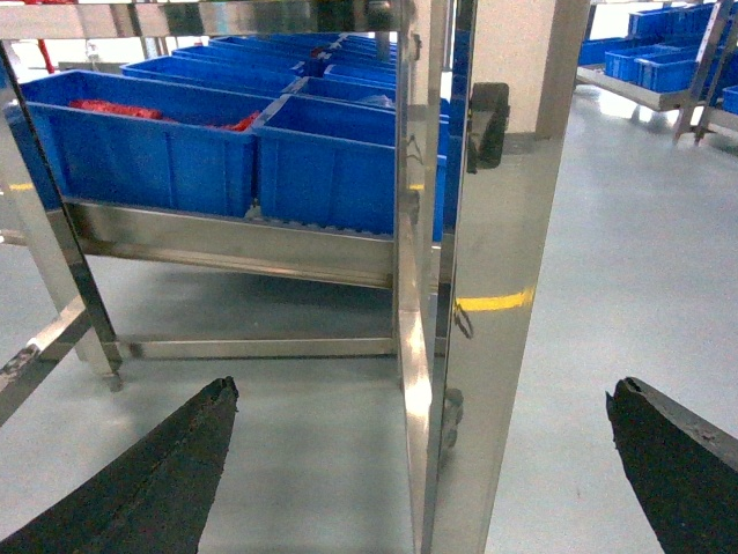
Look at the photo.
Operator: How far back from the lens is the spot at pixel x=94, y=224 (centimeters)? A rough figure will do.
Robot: about 85 cm
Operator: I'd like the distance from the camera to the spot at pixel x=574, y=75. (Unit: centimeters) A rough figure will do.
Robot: about 17 cm
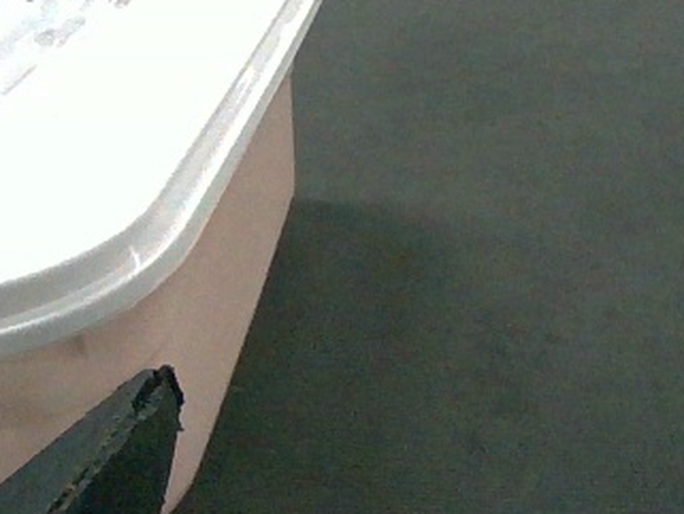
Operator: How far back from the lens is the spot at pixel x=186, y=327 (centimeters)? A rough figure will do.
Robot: about 33 cm
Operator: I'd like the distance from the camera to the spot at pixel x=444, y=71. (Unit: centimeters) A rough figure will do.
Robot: about 73 cm
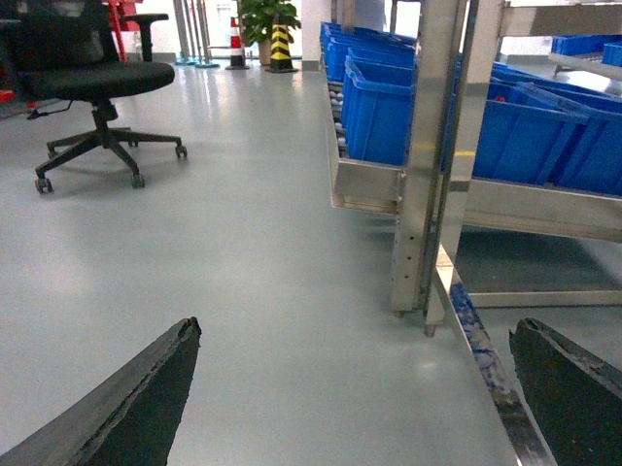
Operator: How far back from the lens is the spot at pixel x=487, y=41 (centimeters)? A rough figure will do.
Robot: about 56 cm
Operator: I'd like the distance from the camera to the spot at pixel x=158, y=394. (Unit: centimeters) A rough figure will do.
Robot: about 8 cm
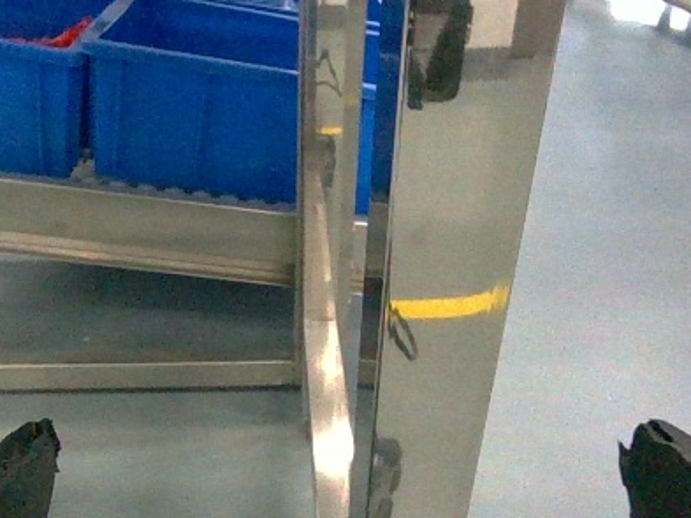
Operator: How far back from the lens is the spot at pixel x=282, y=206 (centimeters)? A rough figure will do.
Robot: about 90 cm
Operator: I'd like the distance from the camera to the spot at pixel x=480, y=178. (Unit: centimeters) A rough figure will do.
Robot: about 20 cm
